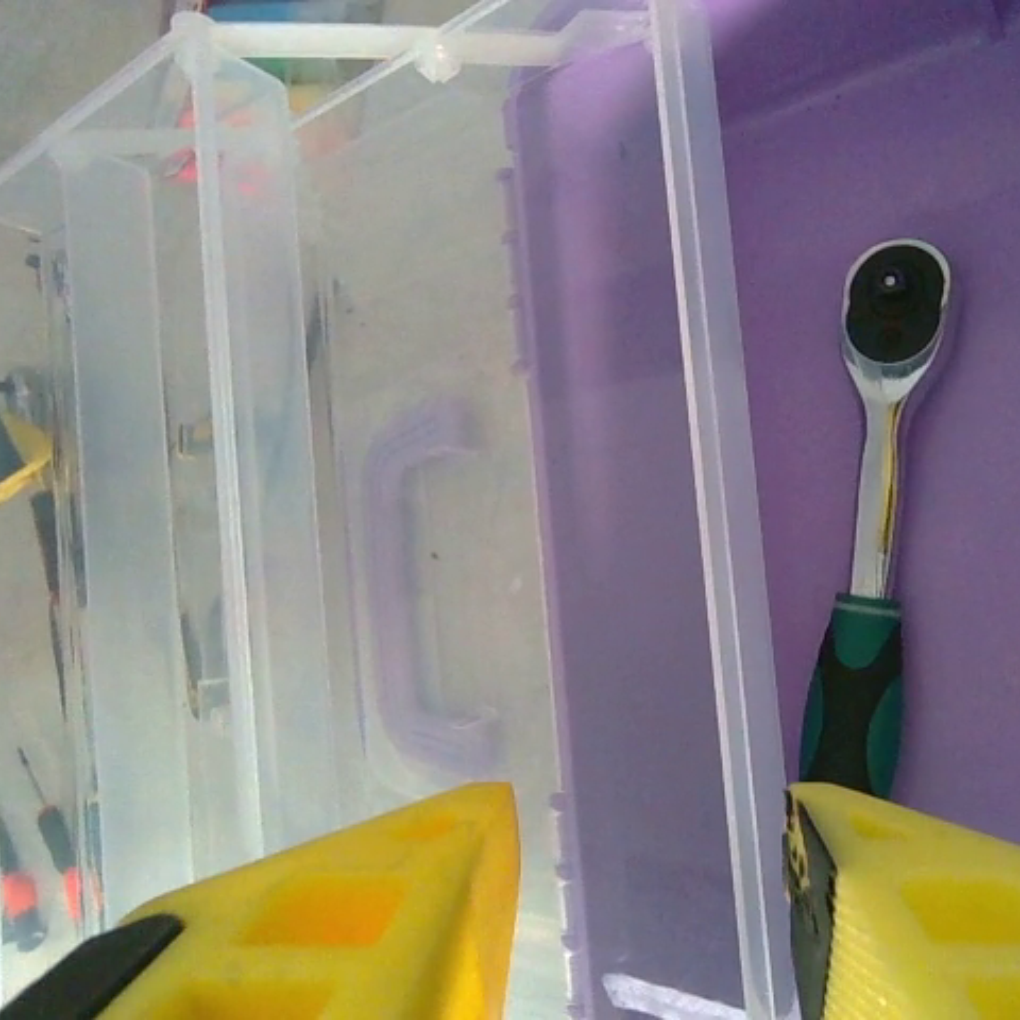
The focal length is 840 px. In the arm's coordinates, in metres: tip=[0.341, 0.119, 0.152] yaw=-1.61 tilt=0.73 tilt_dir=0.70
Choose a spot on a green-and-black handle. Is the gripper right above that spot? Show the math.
Green-and-black handle: at (855, 691)
Going straight down, the gripper lands at: (932, 676)
Offset right in the image ~ -0.015 m
Offset up in the image ~ -0.003 m
Image right, in the arm's axes = (cos(yaw), sin(yaw)) = (cos(-1.61), sin(-1.61)) = (-0.039, -0.999)
Image up, in the arm's axes = (-sin(yaw), cos(yaw)) = (0.999, -0.039)
Move = offset right * image right + offset up * image up = -0.015 * (-0.039, -0.999) + (-0.003) * (0.999, -0.039) = (-0.002, 0.015) m
New position = tip + move = (0.341, 0.119) + (-0.002, 0.015) = (0.339, 0.134) m
Distance to move = sqrt((-0.002)**2 + 0.015**2) = 0.015 m
Lined up (within 0.02 m)? 0.015 < 0.02, so yes
